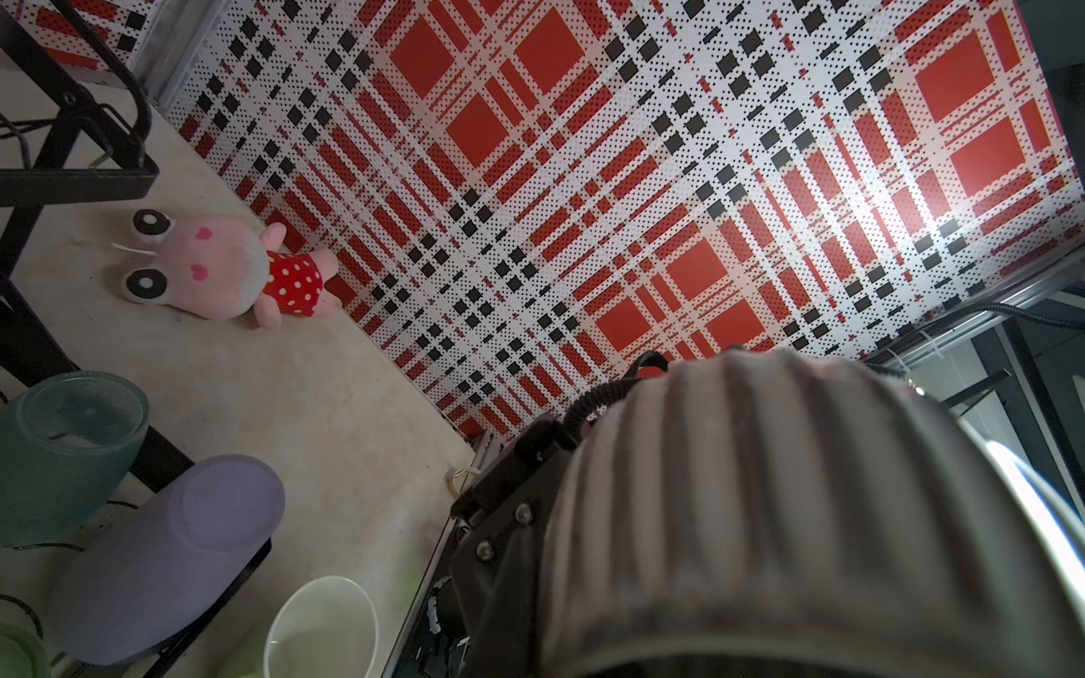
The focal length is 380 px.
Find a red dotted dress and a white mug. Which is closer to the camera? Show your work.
Red dotted dress: at (295, 283), depth ≈ 49.5 cm
White mug: at (318, 639), depth ≈ 32.7 cm
Depths: 32.7 < 49.5
Closer: white mug
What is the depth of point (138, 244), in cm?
38.8
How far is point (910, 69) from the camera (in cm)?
48.4
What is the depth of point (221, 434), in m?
0.388
